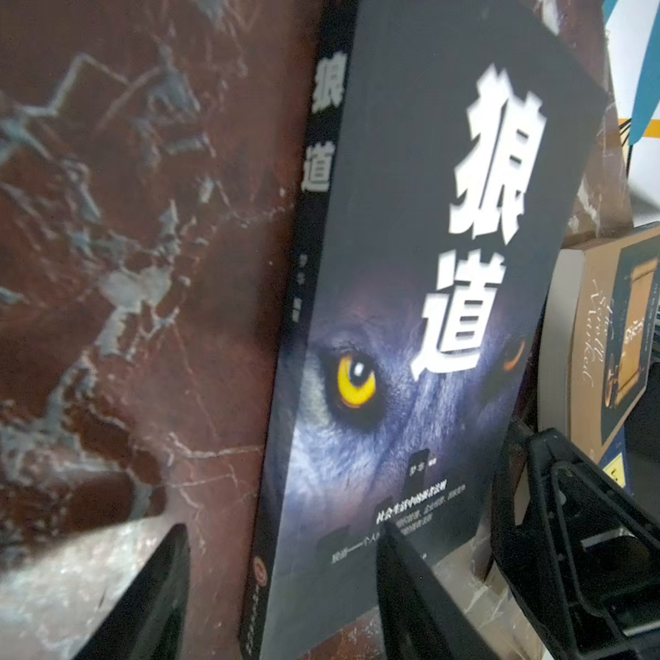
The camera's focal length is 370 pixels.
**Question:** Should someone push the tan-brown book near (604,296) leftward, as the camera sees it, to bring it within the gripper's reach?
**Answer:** yes

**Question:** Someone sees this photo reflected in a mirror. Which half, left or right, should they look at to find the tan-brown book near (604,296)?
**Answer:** left

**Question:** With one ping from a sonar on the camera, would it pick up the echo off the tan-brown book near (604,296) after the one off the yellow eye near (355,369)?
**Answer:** yes

